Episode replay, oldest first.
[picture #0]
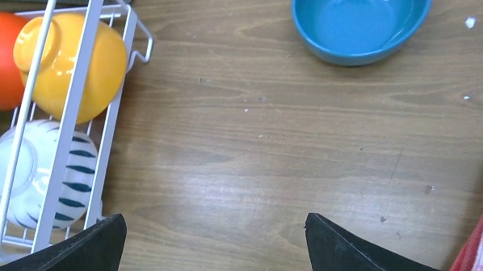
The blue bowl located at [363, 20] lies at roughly 31.1 cm from the camera.
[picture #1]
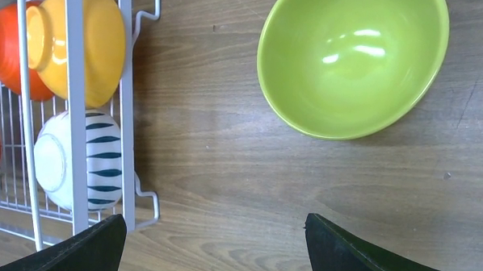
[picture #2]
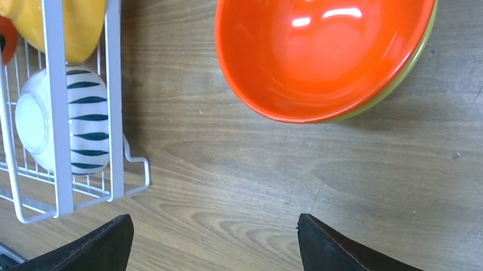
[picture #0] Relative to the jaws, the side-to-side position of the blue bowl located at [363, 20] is 14.3 cm to the right.
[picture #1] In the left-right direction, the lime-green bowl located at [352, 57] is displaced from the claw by 9.7 cm to the right.
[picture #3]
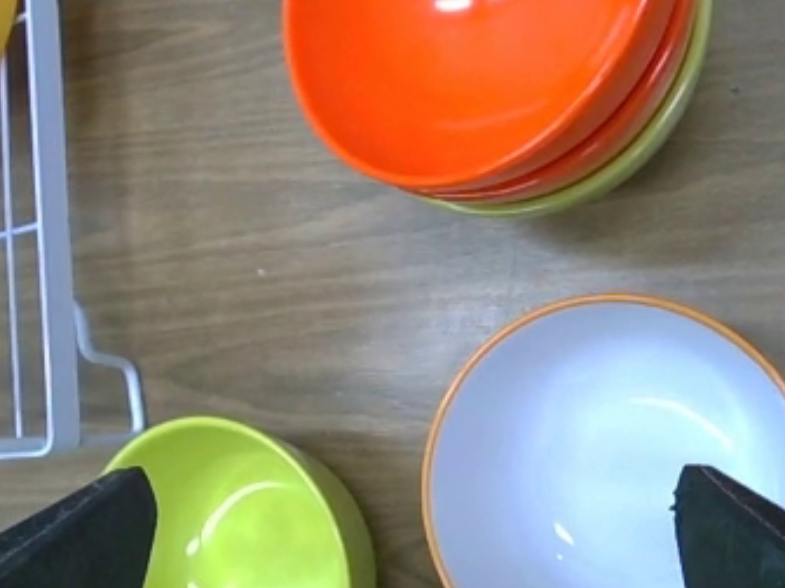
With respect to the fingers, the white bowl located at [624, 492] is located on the right.
